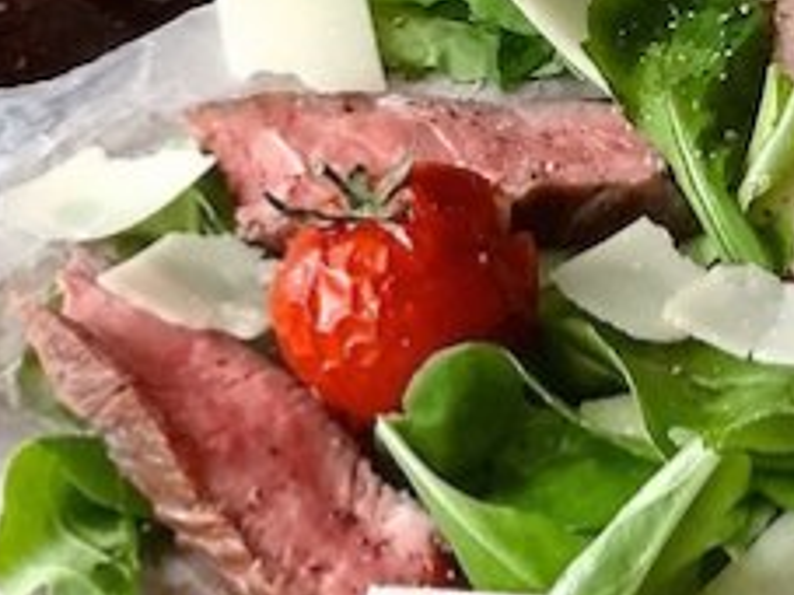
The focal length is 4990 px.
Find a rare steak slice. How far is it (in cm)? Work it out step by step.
Location: (477, 134)
Endpoints: (194, 131), (666, 169)
Span in pixels = sqrt((666 - 194)^2 + (169 - 131)^2) = 474 px
True span ≈ 6.7 cm
Depth = focal length * true span / span in pixels = 4990 * 6.7 / 474 = 70.5 cm
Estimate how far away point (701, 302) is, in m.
0.671
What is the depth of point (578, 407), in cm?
66.9
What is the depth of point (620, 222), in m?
0.702
